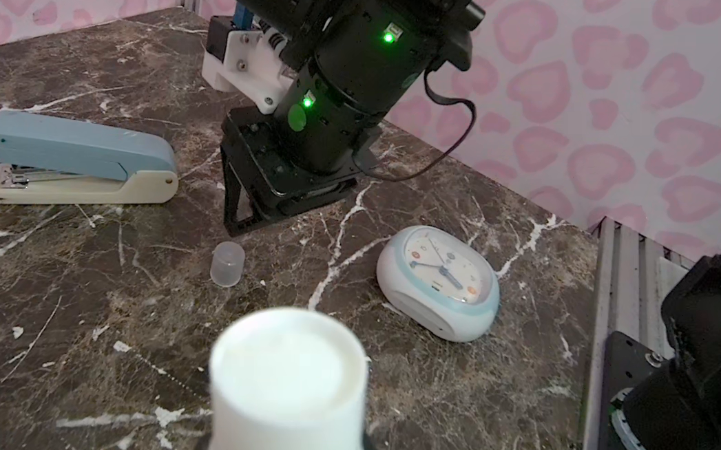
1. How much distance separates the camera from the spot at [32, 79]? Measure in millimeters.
Approximately 461 mm
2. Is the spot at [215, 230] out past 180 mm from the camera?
Yep
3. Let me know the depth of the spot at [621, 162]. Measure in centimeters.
Approximately 63.9 cm
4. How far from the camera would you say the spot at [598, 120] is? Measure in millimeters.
Approximately 627 mm
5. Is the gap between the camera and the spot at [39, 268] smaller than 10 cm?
Nope
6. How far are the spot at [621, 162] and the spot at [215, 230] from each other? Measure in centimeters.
Approximately 51.4 cm
